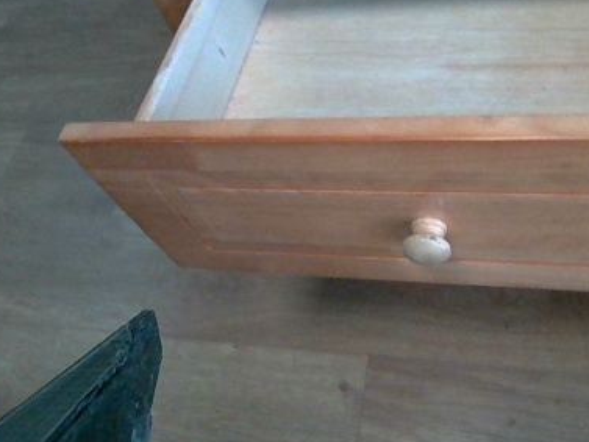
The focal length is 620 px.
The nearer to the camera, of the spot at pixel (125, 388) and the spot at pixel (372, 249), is the spot at pixel (125, 388).
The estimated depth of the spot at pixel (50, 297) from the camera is 32.6 inches.
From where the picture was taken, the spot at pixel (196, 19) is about 16.7 inches away.
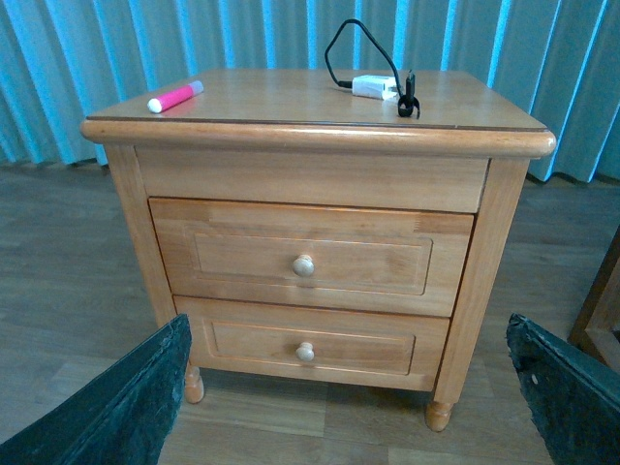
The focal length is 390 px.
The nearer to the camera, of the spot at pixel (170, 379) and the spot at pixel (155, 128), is the spot at pixel (170, 379).
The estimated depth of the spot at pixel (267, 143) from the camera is 15.2 inches.
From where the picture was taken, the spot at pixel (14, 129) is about 64.3 inches away.
